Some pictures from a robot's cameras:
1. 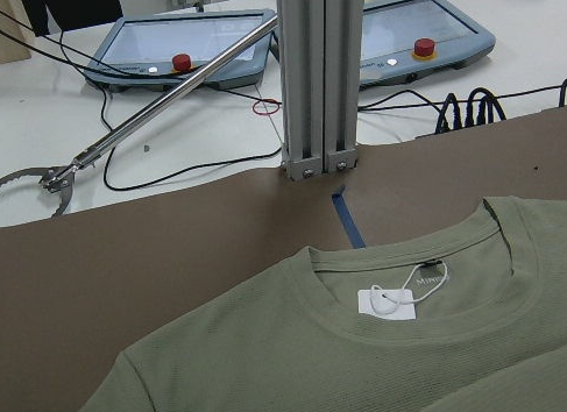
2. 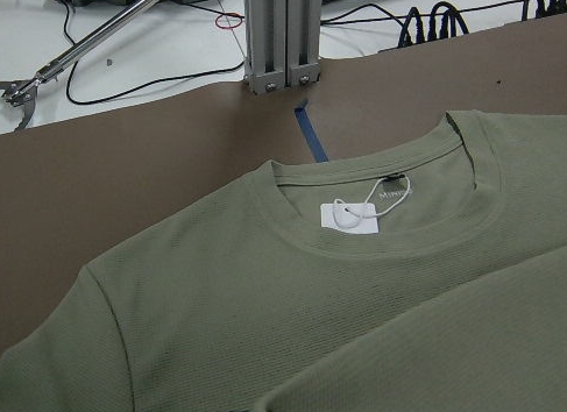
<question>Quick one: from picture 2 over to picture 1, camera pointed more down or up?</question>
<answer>Up</answer>
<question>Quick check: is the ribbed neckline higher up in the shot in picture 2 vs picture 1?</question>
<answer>Yes</answer>
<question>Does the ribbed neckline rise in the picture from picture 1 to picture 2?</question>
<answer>Yes</answer>
